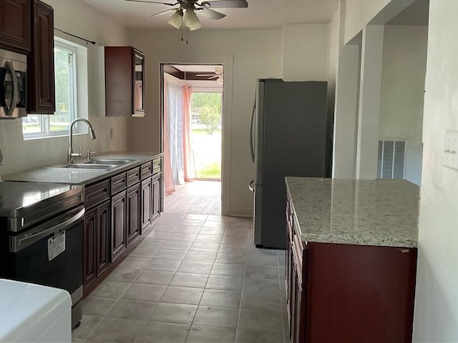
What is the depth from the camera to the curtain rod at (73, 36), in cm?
392.0
